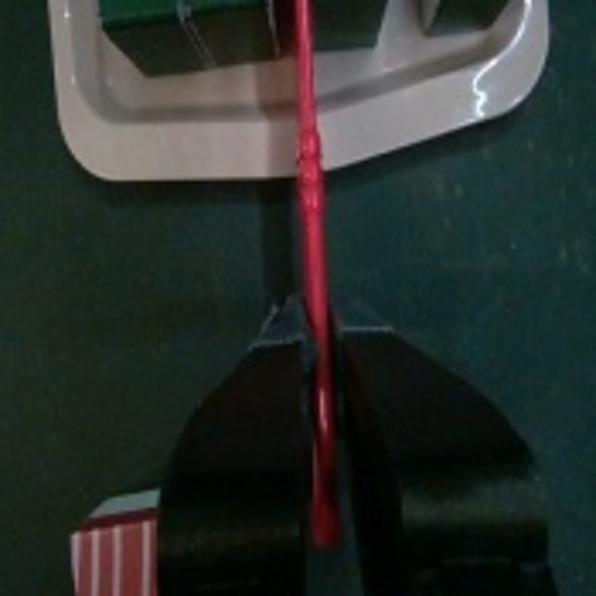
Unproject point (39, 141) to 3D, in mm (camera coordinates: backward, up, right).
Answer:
(-178, 40, -88)

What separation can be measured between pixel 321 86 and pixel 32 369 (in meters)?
0.12

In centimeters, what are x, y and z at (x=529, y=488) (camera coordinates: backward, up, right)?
(-7.4, -1.9, 3.2)

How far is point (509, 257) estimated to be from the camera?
0.557ft

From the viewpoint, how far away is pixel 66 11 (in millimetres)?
167

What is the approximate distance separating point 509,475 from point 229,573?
0.04 m

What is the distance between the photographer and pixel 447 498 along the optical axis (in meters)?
0.07

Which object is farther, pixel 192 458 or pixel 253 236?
pixel 253 236

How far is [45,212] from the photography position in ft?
0.58

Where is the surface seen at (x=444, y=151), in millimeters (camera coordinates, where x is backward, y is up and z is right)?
(-171, 35, 47)

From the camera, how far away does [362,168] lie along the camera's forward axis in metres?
0.17

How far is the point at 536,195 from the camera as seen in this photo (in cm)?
16.9

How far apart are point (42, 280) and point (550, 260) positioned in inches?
6.53

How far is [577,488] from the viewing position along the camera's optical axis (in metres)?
0.17

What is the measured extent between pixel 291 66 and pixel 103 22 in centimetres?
5.9

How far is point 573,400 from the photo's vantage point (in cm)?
16.9

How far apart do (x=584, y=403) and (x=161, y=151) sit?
0.15 meters

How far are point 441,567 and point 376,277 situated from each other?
0.341 ft

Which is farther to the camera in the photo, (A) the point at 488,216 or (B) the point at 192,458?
(A) the point at 488,216

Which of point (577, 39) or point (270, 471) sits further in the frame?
point (577, 39)

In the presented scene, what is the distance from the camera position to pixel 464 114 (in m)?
0.16
